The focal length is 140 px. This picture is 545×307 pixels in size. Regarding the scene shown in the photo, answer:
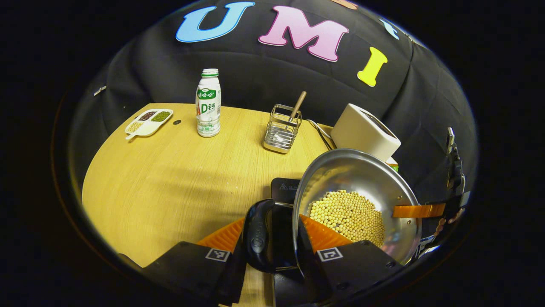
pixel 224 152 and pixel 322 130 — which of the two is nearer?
pixel 224 152

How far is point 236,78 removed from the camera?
452mm

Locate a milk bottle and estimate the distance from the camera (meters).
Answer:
(209, 104), 0.272 meters

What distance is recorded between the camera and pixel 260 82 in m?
0.482

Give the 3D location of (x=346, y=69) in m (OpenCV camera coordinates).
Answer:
(0.346, -0.459, 0.444)

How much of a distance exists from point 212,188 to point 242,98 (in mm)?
450

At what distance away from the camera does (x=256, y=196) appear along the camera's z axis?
9.34 inches

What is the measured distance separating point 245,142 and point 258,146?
3.9 cm

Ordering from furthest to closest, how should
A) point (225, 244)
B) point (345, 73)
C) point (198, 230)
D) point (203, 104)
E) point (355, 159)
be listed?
point (345, 73) → point (203, 104) → point (355, 159) → point (198, 230) → point (225, 244)

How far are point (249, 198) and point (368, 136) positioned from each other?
327 millimetres

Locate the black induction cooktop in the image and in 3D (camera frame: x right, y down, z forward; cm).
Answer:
(283, 187), at (1.6, 5.4, 20.1)

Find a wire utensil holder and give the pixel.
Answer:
(282, 130)

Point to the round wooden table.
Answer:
[162, 183]

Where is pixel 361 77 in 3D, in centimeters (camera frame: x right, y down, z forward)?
(44.5, -44.7, 46.2)

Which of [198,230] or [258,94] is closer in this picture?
[198,230]

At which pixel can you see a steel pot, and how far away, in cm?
(358,174), 23.2 cm

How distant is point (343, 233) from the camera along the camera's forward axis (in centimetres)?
16.7

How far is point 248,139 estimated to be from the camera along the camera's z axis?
14.39 inches

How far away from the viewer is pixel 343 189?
237 mm

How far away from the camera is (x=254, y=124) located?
43.6cm

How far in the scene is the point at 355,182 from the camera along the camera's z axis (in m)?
0.237

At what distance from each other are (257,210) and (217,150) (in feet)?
0.778
